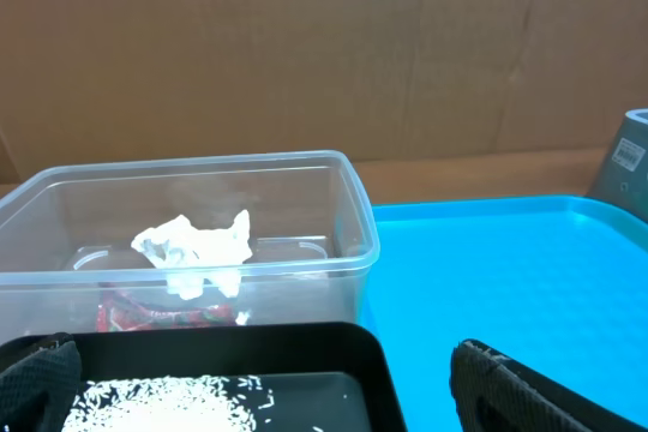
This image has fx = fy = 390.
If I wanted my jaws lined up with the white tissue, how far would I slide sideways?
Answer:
Left by 7.9 cm
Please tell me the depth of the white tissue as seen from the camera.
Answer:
Around 34.6 cm
